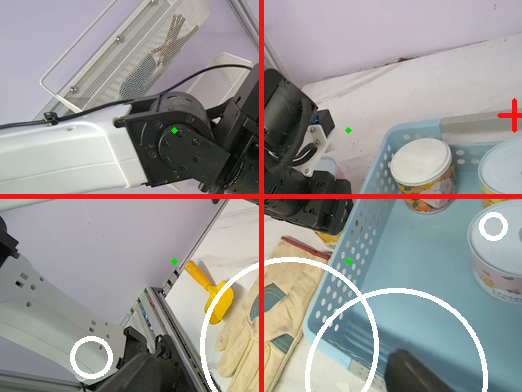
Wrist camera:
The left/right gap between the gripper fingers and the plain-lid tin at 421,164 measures 18cm to the right.
